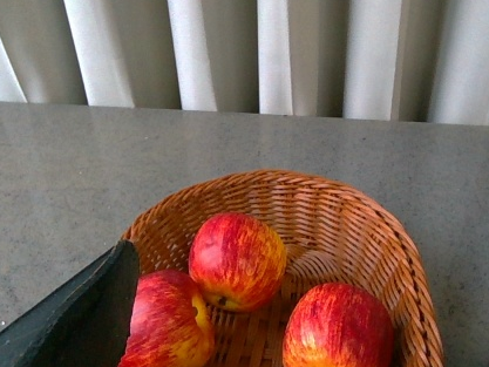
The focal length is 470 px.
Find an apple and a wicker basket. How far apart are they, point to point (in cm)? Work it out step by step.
Apple: at (337, 345), depth ≈ 27.1 cm
Wicker basket: at (340, 237), depth ≈ 41.9 cm
Difference in the image plane ≈ 4.4 cm
Depth difference = 41.9 − 27.1 = 14.8 cm
Straight-line distance = √(difference in the image plane² + depth difference²) = √(4.4² + 14.8²) = 15.4 cm
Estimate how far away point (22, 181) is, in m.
0.56
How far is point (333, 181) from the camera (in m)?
0.42
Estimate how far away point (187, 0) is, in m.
0.61
